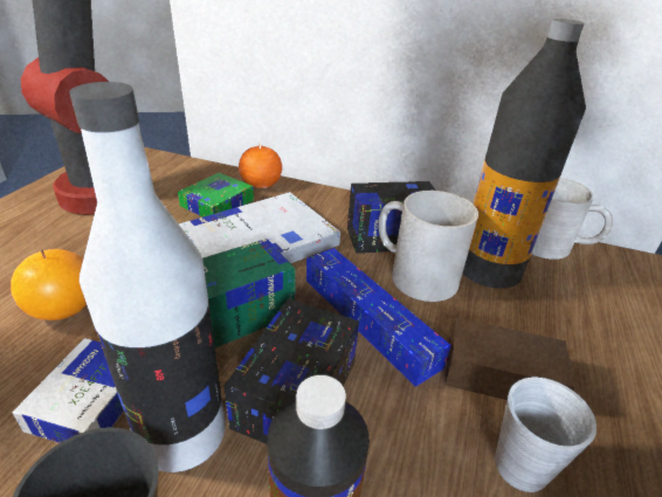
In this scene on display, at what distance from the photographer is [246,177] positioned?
76.3 centimetres

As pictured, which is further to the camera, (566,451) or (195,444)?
(195,444)

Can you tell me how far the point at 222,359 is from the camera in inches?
19.02

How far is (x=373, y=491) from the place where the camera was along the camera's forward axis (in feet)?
1.238

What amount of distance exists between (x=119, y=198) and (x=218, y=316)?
23.5cm

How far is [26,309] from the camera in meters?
0.482

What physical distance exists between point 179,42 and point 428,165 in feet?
2.038

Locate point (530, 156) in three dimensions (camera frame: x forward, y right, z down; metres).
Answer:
(0.499, 0.216, -0.100)

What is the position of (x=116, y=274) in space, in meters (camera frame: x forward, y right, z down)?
(0.272, -0.126, 0.015)

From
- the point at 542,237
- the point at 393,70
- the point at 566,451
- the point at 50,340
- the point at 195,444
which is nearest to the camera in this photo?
the point at 566,451

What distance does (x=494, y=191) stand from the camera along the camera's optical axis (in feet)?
1.776

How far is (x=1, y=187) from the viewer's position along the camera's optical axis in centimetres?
240.1

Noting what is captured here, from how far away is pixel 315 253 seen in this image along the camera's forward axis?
2.112 ft

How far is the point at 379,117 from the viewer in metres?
0.985

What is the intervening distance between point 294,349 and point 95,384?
0.181 metres

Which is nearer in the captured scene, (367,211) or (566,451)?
(566,451)

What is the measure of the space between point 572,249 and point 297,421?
22.24 inches

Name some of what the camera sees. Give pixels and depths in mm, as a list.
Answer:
- book (261,222): 661 mm
- box (215,195): 709 mm
- mug (569,221): 628 mm
- bottle (526,158): 501 mm
